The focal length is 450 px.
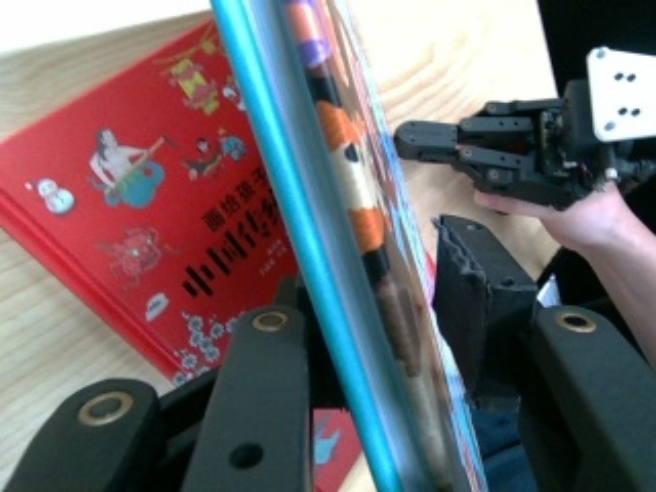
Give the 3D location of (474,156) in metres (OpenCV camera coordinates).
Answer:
(0.093, -0.057, 0.278)

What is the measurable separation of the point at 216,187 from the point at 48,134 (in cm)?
7.0

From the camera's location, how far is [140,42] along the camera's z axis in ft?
0.67

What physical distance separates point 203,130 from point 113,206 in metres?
0.05

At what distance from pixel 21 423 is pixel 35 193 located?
8.9 centimetres

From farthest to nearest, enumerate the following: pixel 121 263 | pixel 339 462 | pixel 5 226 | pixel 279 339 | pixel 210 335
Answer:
pixel 339 462
pixel 210 335
pixel 121 263
pixel 5 226
pixel 279 339

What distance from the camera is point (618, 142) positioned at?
0.24 meters

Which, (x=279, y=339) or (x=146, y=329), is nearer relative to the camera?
(x=279, y=339)

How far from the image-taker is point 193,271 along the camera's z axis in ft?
0.69

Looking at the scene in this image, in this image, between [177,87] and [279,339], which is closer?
[279,339]

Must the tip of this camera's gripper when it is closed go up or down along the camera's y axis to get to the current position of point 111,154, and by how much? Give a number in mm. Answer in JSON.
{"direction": "up", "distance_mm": 45}

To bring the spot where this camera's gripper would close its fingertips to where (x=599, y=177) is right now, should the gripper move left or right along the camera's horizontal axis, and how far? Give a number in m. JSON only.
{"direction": "right", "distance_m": 0.152}

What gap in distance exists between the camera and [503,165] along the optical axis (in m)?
0.28

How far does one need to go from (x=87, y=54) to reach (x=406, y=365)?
0.631ft

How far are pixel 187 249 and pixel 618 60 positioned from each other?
0.25m

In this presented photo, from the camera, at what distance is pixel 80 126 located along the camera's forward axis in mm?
181

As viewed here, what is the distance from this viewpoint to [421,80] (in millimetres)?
330

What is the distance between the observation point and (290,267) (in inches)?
9.57

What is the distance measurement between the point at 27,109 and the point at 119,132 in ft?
0.11

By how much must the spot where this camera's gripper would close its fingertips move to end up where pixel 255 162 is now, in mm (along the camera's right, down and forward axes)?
(-52, -50, 118)

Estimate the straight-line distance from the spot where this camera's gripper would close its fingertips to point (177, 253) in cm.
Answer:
12.4

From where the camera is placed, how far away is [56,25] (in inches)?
7.26

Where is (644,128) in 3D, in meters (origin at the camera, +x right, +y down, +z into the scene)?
(0.174, -0.065, 0.234)

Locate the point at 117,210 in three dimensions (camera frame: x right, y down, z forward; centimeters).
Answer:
(-8.7, -1.5, 18.9)

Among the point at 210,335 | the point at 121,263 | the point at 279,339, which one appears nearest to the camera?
the point at 279,339

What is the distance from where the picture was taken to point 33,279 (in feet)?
0.59
